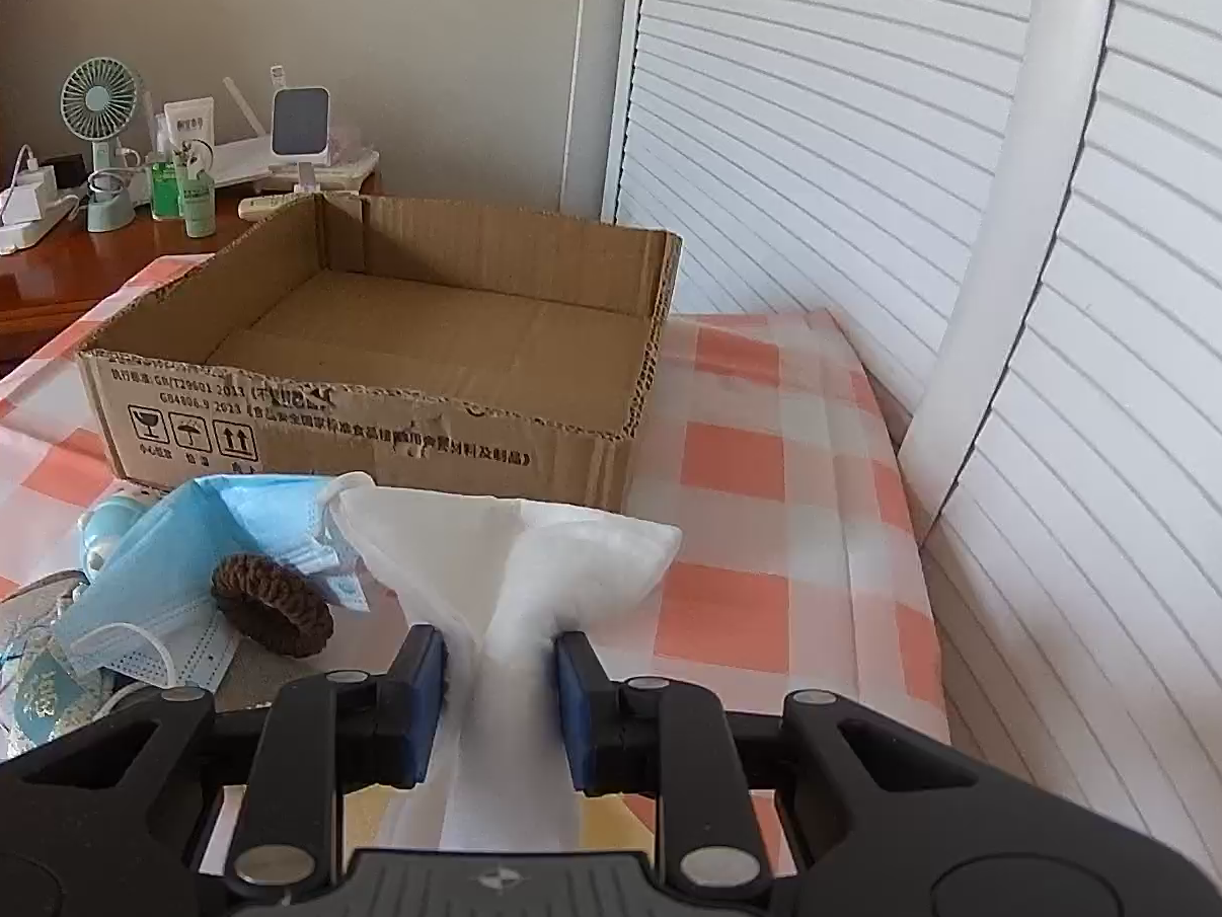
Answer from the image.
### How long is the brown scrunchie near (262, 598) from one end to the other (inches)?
1.9 in

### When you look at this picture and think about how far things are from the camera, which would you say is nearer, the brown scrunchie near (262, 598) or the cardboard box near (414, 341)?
the brown scrunchie

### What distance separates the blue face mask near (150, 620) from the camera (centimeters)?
24.0 cm

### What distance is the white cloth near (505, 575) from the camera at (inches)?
6.0 in

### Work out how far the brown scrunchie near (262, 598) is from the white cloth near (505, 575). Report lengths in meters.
0.133 m

